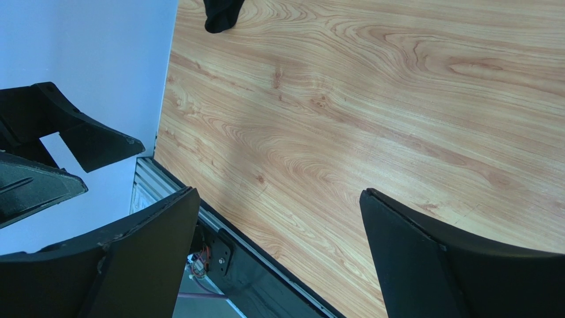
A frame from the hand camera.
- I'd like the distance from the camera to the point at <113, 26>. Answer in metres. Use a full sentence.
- The distance between the lens and the point at <113, 26> is 0.609 metres.
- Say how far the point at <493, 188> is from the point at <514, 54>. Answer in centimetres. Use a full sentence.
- Going straight from the point at <493, 188> to the point at <514, 54> covers 13.3 centimetres.
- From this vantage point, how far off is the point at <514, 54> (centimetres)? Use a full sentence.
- The point at <514, 54> lies at roughly 27.3 centimetres from the camera.
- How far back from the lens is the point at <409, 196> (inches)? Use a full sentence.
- From where the picture was taken, the point at <409, 196> is about 13.5 inches away.
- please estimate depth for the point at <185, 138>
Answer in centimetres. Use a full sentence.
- The distance from the camera to the point at <185, 138> is 62.7 centimetres.
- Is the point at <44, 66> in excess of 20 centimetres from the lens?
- Yes
